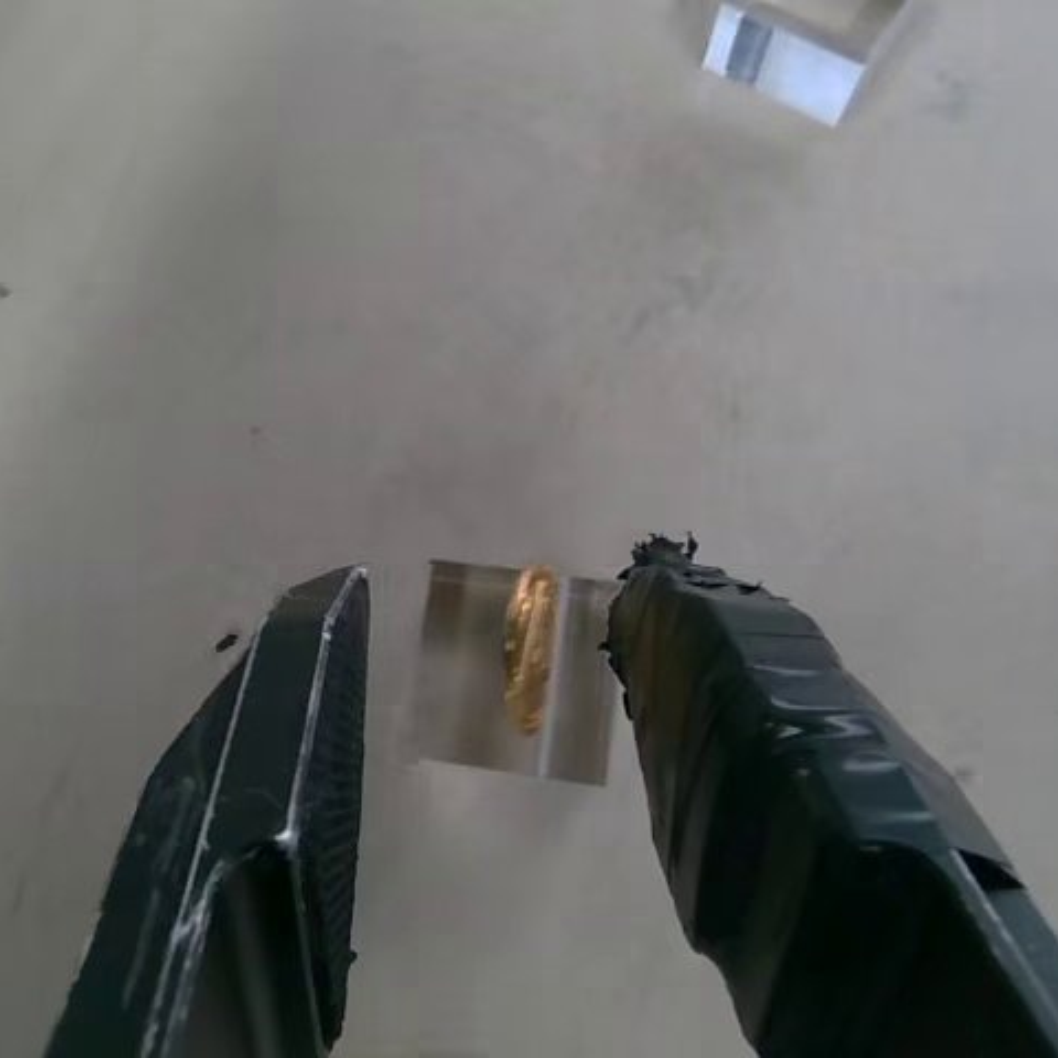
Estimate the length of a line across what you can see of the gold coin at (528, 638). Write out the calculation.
Physical size ≈ 2.5 cm
Edge pixels: (521, 730), (534, 565)
Size in pixels = sqrt((534 - 521)^2 + (730 - 565)^2) = 166 px
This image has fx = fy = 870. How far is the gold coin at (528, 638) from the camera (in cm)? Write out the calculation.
Distance from the camera = focal length * physical size / size in pixels = 870 * 2.5 / 166 = 13.1 cm
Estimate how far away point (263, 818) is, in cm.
6.1
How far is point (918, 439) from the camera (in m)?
0.144
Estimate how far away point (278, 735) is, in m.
0.068
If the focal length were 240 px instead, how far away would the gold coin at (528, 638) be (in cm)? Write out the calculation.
Distance from the camera = focal length * physical size / size in pixels = 240 * 2.5 / 166 = 3.6 cm
